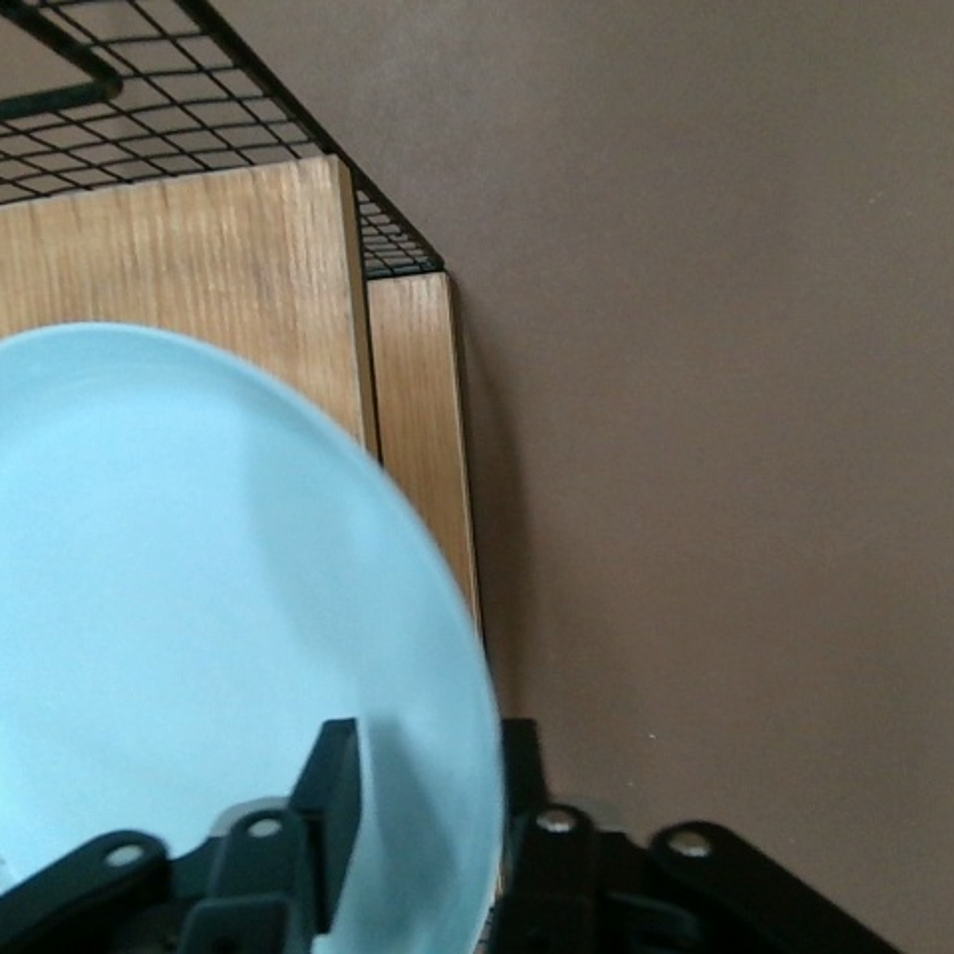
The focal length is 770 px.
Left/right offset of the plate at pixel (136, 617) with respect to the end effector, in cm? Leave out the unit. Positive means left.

7.2

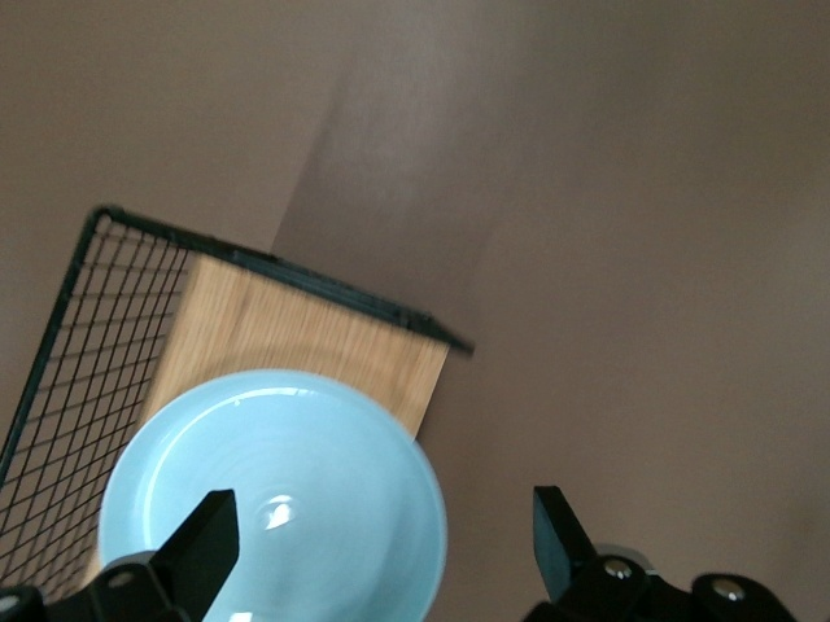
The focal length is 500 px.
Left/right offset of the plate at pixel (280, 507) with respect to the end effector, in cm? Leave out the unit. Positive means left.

6.2

